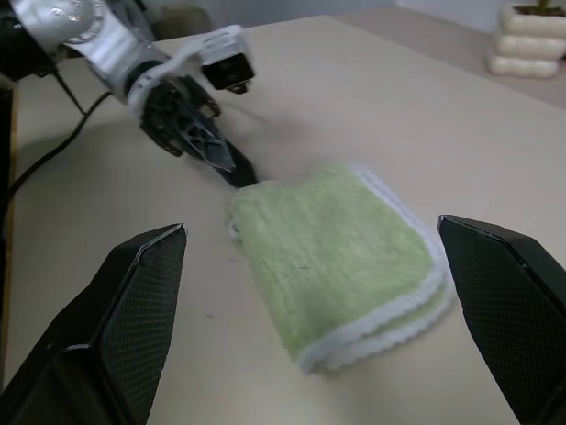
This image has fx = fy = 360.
| deeper of the spot at pixel (332, 246) and the spot at pixel (454, 234) | the spot at pixel (332, 246) |
| the spot at pixel (262, 195) camera distance | 11 inches |
| the towel at (344, 258) depth (from camera) | 9 inches |
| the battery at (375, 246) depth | can't see any battery |
